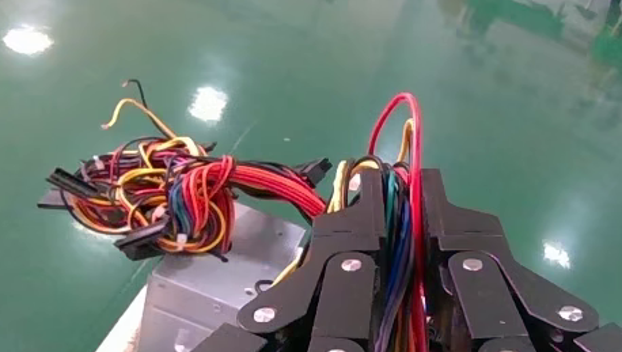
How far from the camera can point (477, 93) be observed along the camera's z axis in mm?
2944

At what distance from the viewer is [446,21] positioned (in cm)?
359.2

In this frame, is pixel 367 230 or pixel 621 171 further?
pixel 621 171

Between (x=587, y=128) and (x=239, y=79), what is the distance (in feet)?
5.974

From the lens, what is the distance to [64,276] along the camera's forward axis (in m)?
1.426

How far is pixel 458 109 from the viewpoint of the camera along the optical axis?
9.054 feet

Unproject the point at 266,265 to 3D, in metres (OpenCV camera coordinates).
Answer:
(-0.025, 0.053, 0.354)

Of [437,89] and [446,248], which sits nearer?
[446,248]

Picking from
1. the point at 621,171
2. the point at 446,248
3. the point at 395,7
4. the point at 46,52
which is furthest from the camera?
the point at 395,7

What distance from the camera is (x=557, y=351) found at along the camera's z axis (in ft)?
0.308

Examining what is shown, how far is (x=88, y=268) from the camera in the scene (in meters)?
1.459

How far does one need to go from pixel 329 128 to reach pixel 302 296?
7.297 feet

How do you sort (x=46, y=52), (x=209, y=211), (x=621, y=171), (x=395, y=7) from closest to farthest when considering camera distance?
(x=209, y=211)
(x=46, y=52)
(x=621, y=171)
(x=395, y=7)

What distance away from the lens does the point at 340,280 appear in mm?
108

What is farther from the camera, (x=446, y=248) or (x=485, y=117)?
(x=485, y=117)

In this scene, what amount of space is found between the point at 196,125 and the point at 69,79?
1.421 ft

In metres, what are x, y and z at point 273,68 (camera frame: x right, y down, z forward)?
(-0.154, -0.458, 2.558)

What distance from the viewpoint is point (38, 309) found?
4.408ft

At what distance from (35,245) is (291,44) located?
63.97 inches

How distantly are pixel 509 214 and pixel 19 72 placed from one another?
5.870 feet

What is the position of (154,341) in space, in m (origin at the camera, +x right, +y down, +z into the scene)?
(-0.088, 0.094, 0.344)

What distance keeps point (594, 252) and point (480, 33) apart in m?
1.823

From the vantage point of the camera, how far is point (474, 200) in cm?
225.4
